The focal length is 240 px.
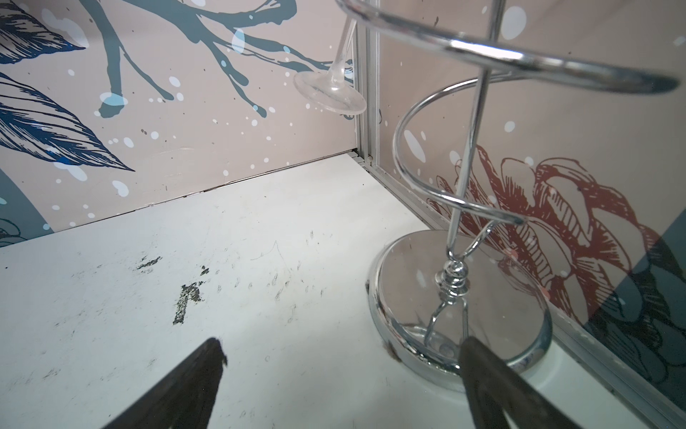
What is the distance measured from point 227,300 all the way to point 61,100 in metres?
0.369

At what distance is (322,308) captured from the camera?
0.230m

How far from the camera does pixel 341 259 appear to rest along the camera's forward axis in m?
0.276

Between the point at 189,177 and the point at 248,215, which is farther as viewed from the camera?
the point at 189,177

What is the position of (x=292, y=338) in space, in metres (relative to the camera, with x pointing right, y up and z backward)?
(-0.043, -0.104, -0.211)

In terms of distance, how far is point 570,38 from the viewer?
0.180m

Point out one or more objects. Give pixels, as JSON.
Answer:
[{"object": "chrome glass stand", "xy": [460, 308]}, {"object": "wine glass", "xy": [331, 88]}]

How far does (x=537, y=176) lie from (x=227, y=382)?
1.058 ft

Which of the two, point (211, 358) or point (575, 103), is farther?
point (575, 103)

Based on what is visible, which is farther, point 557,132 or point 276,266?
point 276,266

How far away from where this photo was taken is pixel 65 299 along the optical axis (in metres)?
0.262

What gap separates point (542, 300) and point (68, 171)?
24.72 inches

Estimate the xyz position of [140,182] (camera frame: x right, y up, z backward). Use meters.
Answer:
(-0.347, 0.045, -0.413)

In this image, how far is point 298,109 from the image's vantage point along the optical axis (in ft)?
1.505

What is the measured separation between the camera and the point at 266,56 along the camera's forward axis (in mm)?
401

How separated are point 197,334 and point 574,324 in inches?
14.49

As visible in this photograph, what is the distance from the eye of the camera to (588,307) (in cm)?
22.8

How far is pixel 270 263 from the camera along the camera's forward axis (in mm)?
279
